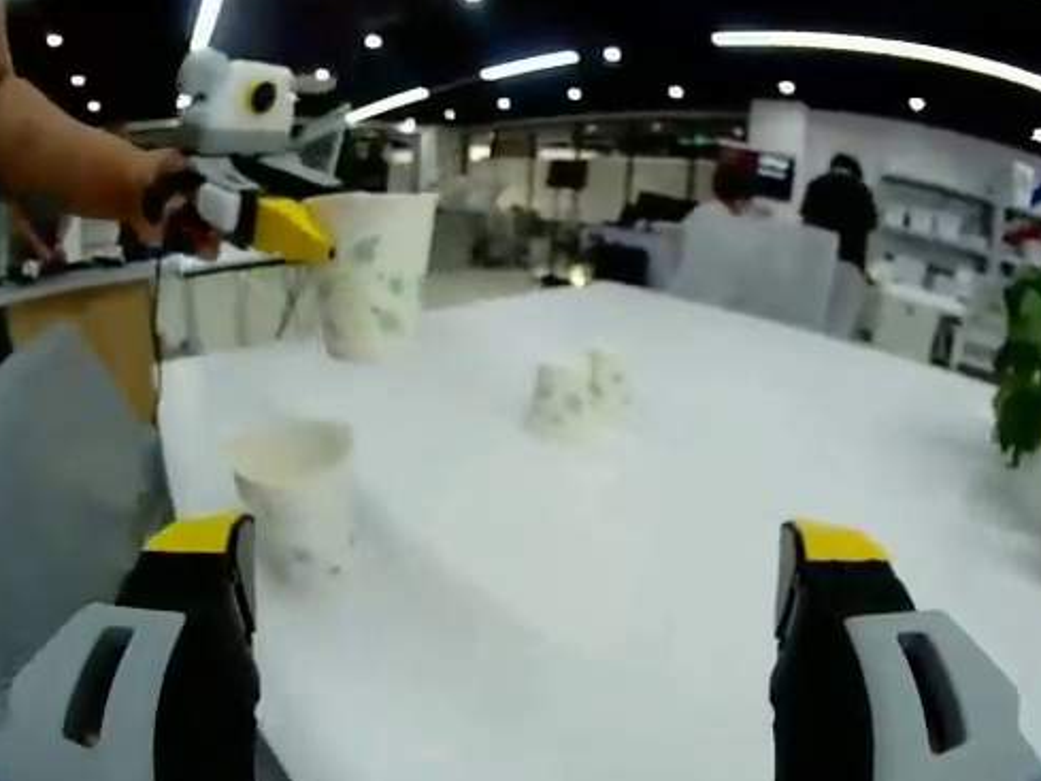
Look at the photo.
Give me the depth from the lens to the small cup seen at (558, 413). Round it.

0.44 metres

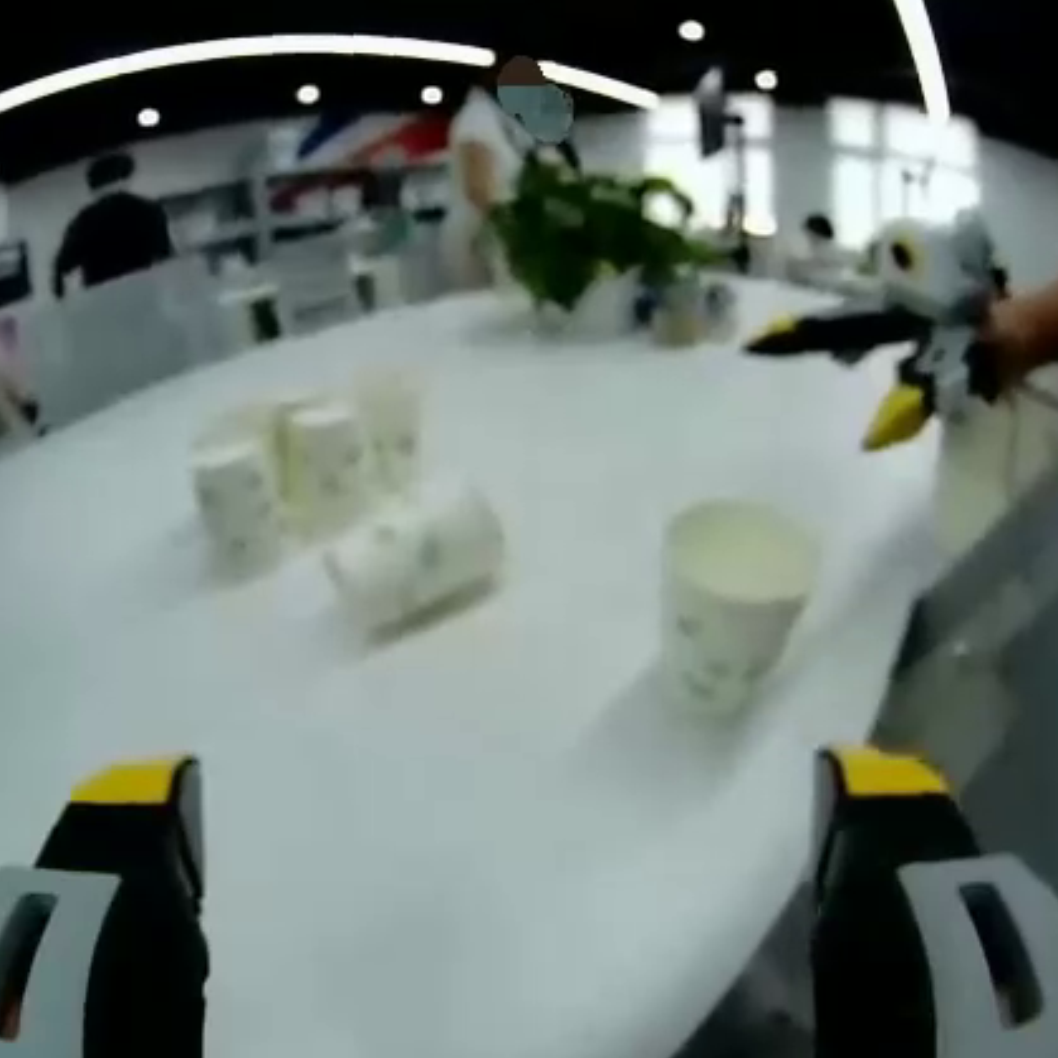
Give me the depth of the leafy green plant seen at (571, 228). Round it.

0.67 metres

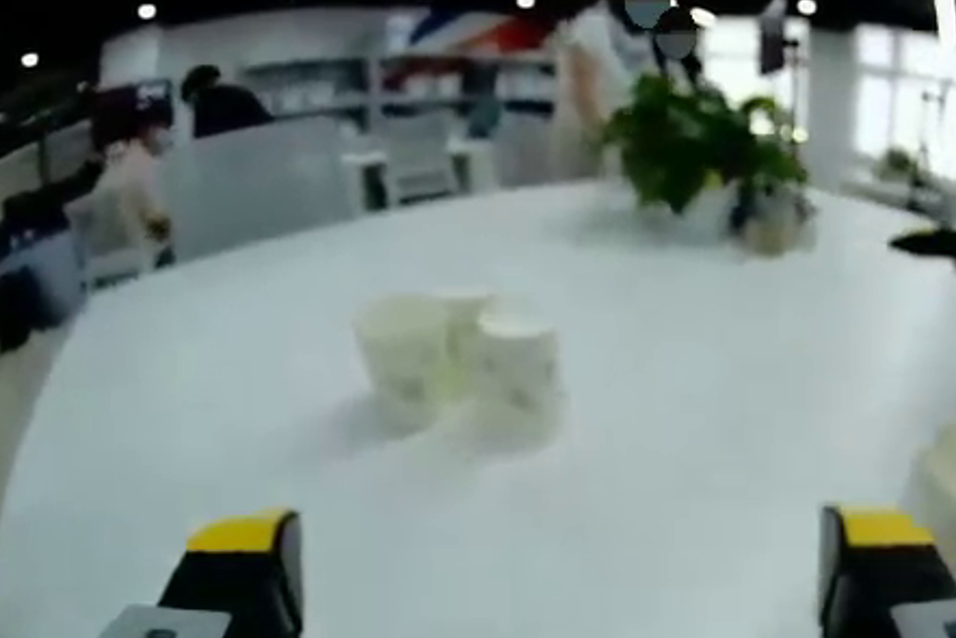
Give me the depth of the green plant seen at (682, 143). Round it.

0.68 metres

